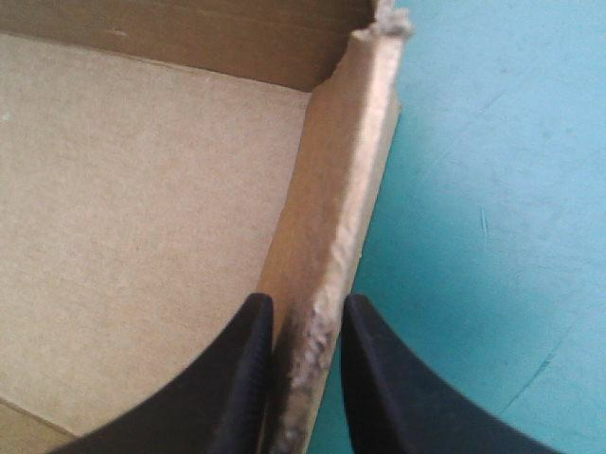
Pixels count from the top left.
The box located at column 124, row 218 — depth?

21.0 cm

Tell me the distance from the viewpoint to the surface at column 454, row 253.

17.8 cm

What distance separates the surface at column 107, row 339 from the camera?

20.8 cm

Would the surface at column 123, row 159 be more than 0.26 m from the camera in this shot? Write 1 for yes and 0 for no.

0

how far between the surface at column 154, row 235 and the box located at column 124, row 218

1.7 cm

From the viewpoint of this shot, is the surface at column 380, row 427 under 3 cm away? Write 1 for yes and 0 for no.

0

